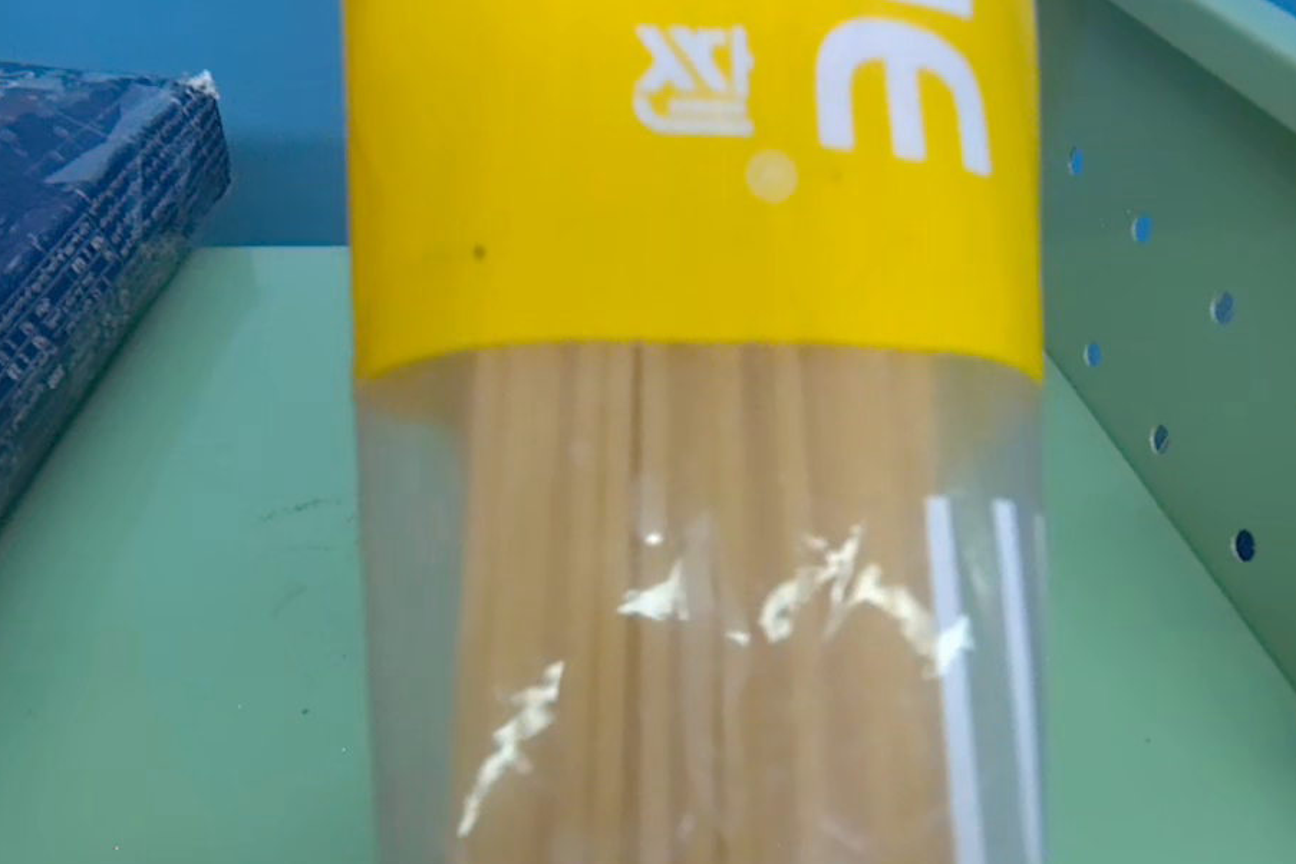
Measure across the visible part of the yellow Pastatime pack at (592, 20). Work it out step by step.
True size ≈ 5.6 cm
Opposite edges: (347, 22), (1032, 19)
Size in the image = √((1032 − 347)² + (22 − 19)²) = 685 px
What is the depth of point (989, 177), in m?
0.08
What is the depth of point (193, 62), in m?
0.32
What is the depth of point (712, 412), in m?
0.07
